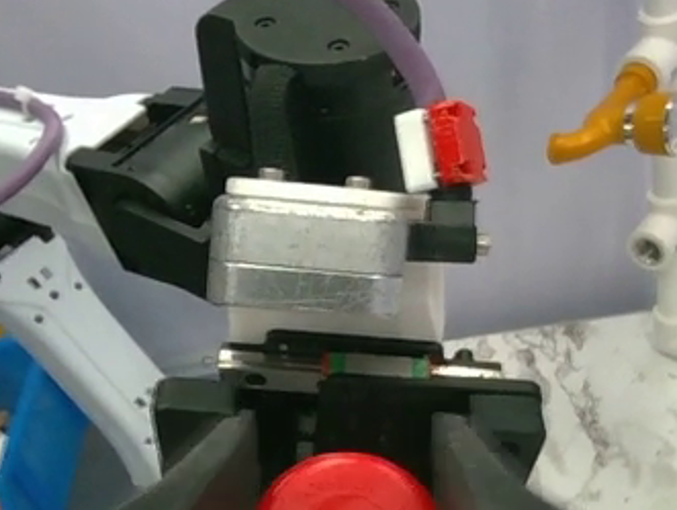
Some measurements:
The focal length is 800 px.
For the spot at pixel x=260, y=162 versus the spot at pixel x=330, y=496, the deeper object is the spot at pixel x=260, y=162.
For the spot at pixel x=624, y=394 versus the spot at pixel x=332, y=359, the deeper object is the spot at pixel x=624, y=394.
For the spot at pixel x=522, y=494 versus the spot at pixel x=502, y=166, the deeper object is the spot at pixel x=502, y=166.
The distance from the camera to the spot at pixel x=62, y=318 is 53.3 cm.
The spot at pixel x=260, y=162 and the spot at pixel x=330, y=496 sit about 15.7 cm from each other.
